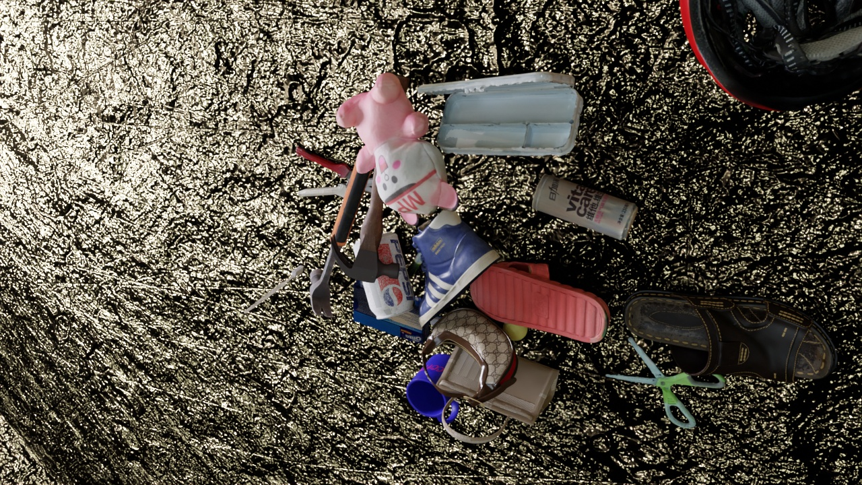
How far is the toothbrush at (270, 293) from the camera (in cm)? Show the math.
Edge pixels: (247, 313), (303, 266)
Actual size across the view ≈ 13.4 cm
Size in the image = sqrt((303 - 247)^2 + (313 - 266)^2) = 73 px
Focal length ≈ 620 px
Distance = focal length * actual size / size in the image = 620 * 13.4 / 73 = 113.8 cm
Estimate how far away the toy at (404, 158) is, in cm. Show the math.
Edge pixels: (377, 76), (433, 211)
Actual size across the view ≈ 21.1 cm
Size in the image = sqrt((433 - 377)^2 + (211 - 76)^2) = 146 px
Distance = focal length * actual size / size in the image = 620 * 21.1 / 146 = 89.6 cm
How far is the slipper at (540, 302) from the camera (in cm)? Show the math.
Edge pixels: (471, 283), (609, 317)
Actual size across the view ≈ 21.8 cm
Size in the image = sqrt((609 - 471)^2 + (317 - 283)^2) = 142 px
Distance = focal length * actual size / size in the image = 620 * 21.8 / 142 = 95.2 cm
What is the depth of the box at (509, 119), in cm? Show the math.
Edge pixels: (416, 91), (574, 86)
Actual size across the view ≈ 20.8 cm
Size in the image = sqrt((574 - 416)^2 + (91 - 86)^2) = 158 px
Distance = focal length * actual size / size in the image = 620 * 20.8 / 158 = 81.6 cm
